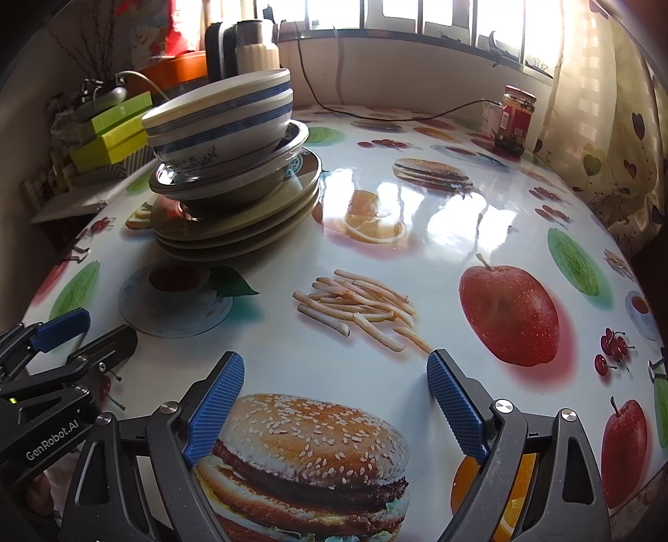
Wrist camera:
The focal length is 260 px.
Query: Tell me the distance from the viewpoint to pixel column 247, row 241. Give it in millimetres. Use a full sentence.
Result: By my estimate, pixel column 247, row 241 is 153 mm from the camera.
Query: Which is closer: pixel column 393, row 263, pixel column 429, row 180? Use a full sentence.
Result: Comparing pixel column 393, row 263 with pixel column 429, row 180, the nearer to the camera is pixel column 393, row 263.
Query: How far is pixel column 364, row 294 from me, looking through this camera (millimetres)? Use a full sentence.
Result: The estimated depth of pixel column 364, row 294 from the camera is 147 mm.
